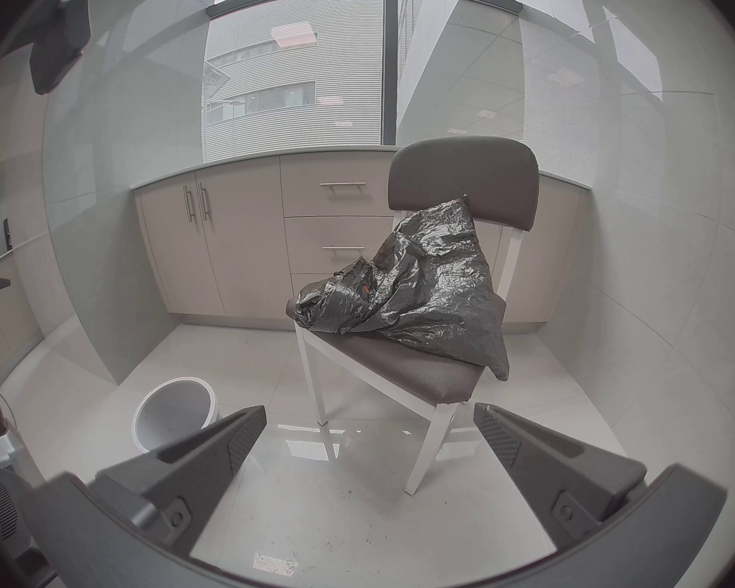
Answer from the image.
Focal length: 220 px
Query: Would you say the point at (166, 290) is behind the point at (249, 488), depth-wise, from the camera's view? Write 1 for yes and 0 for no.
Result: 1
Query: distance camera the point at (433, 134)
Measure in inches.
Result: 40
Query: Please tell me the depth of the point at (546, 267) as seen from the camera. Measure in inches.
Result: 32
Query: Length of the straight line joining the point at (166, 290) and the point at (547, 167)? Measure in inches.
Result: 83
